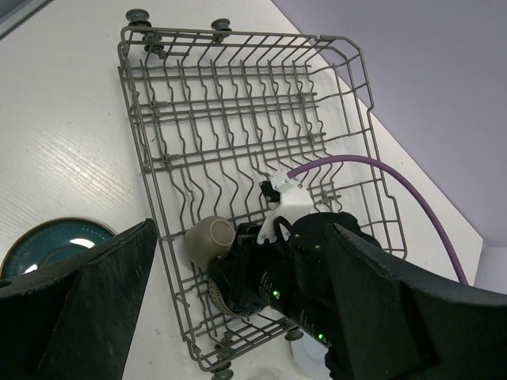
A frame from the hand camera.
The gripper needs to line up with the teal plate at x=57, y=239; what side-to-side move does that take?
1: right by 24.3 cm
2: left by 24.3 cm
2
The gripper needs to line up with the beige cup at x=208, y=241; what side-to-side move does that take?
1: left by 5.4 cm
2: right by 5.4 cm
1
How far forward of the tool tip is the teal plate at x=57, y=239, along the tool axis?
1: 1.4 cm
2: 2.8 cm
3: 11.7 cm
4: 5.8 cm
3
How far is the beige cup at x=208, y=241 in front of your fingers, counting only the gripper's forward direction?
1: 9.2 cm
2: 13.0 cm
2
